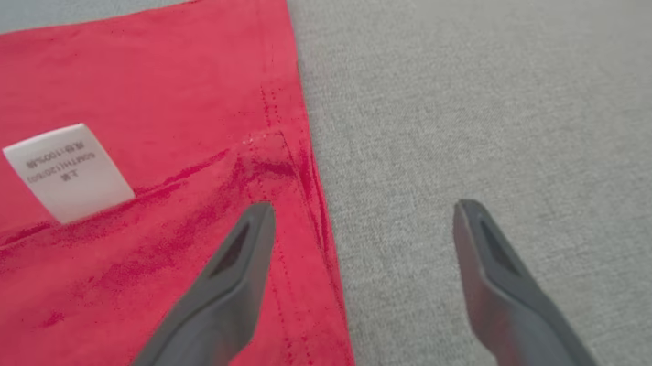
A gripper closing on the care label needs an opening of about 2.6 cm.
